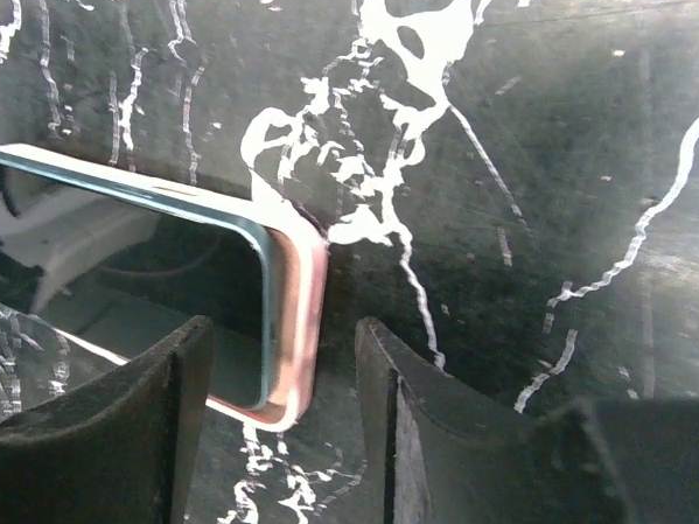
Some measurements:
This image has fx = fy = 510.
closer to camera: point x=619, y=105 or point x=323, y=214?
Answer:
Point x=619, y=105
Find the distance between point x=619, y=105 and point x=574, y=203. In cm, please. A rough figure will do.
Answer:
2 centimetres
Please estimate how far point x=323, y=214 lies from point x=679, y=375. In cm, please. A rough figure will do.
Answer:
10 centimetres
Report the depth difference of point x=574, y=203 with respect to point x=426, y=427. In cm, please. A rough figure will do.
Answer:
5 centimetres
